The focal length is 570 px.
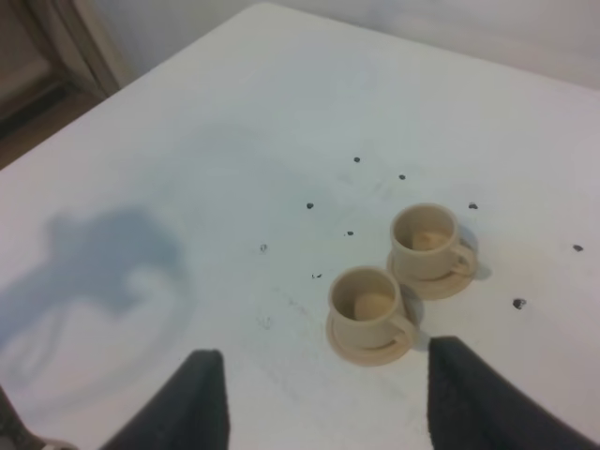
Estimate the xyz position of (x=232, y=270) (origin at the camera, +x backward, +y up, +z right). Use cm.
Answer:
(-52.6, -4.1, -6.5)

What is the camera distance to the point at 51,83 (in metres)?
2.20

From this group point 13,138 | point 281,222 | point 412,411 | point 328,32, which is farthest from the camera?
point 13,138

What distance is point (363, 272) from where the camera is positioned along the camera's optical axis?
43.5 centimetres

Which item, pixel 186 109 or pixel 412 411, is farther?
pixel 186 109

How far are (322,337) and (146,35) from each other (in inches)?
42.83

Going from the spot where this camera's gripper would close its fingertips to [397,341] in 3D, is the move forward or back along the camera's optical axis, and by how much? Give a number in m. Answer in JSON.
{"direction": "forward", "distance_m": 0.300}

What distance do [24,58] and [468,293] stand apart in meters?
2.10

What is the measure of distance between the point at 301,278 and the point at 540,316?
0.19m

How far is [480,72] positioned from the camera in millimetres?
629

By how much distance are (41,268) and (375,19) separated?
517 mm

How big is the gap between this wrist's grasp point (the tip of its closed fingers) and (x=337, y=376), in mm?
323

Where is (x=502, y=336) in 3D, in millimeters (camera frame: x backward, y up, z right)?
(-422, -81, 147)

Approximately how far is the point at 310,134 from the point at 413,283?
241 mm

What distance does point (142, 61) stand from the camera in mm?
1457

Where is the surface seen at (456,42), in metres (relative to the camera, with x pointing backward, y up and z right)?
(-0.691, 0.221, 0.185)

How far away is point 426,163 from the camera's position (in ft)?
1.83

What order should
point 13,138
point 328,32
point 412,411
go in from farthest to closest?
point 13,138 → point 328,32 → point 412,411

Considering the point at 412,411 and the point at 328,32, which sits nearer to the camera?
the point at 412,411

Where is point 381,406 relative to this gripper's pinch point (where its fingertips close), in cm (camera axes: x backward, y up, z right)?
(-28.8, -9.8, 5.4)

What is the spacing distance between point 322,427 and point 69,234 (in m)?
0.36

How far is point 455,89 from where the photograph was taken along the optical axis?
62.0 cm

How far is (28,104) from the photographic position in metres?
2.17

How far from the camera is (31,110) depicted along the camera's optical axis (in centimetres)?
218.2

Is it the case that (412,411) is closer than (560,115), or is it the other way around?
(412,411)

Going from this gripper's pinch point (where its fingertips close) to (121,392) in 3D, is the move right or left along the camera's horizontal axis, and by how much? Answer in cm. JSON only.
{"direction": "left", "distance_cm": 14.9}

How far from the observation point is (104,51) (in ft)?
5.15
